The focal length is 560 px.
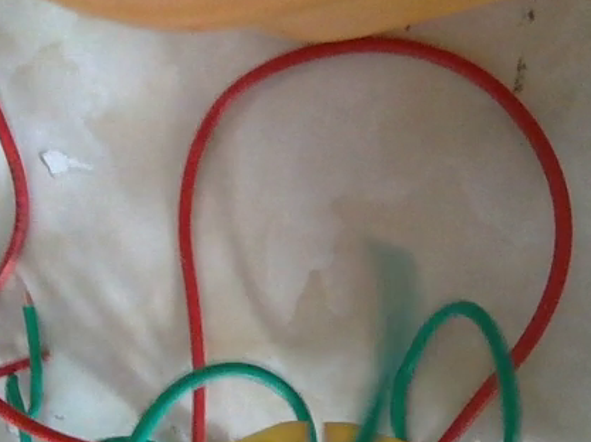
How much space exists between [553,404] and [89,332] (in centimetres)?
11.5

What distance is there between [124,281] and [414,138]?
0.267 feet

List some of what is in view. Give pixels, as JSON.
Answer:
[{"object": "green cable", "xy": [469, 310]}]

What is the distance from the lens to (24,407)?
6.11 inches

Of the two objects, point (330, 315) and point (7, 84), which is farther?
point (7, 84)

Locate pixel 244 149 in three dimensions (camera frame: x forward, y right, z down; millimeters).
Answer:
(131, -12, -17)

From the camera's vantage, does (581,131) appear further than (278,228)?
No

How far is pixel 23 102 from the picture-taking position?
0.150 m

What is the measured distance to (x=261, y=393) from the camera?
0.135 m

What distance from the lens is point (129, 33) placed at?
13.8 cm

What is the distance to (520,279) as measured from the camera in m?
0.115

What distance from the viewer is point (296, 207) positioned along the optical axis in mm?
129

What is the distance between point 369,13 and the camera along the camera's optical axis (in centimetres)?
9.5

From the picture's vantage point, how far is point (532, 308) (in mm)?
114

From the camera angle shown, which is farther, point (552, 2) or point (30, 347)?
point (30, 347)

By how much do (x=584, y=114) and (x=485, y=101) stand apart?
0.063 feet

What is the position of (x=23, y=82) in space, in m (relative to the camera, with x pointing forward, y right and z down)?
(0.149, -0.072, -0.036)
